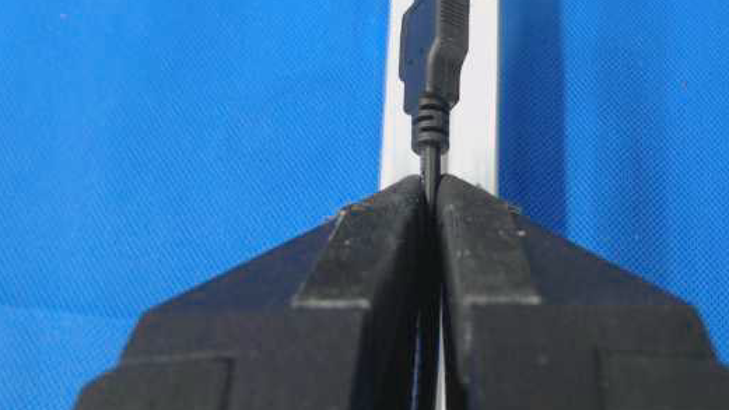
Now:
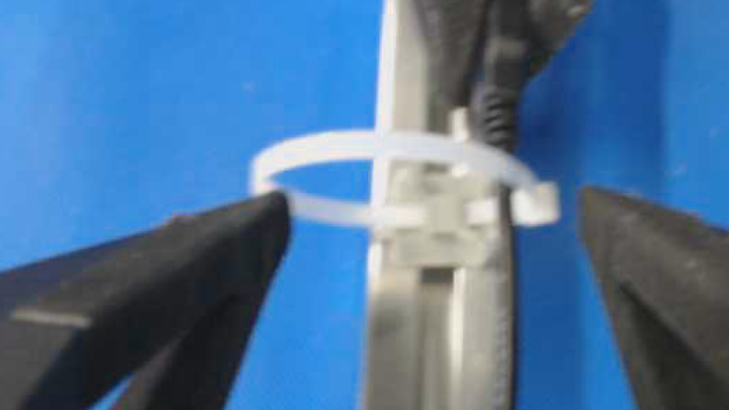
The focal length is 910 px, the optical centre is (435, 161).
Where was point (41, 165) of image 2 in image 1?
out of view
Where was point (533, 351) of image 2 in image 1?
[524, 87]
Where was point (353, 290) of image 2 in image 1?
[378, 41]
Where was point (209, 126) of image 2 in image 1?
out of view
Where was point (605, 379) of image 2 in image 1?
[582, 107]
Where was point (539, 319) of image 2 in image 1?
[529, 64]
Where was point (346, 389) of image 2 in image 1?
[374, 111]
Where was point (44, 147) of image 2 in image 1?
out of view
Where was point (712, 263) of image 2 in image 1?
on the gripper
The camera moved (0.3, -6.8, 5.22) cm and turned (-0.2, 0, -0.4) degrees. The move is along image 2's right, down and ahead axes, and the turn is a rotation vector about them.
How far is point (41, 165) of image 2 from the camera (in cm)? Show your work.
Match in image 1: out of view, so can't triangulate
Depth by eye ≈ 22.6 cm
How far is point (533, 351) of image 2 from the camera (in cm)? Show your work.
Match in image 1: (524, 87)
Lens distortion: small
Without the rotation = (524, 87) rotated by (0.2, 0, 0.4) degrees = (525, 84)
Shift in y = 84 - 351 = -267 px
Pixels from centre = 84 - 161 = -77 px
Depth = (focal length * move down - pixels from centre * move ahead) / shift = (910 * (-6.8) - (-77) * 5.22) / (-267) = (-6188 - (-401.94)) / (-267) = -5786.06 / (-267) = 21.7 cm
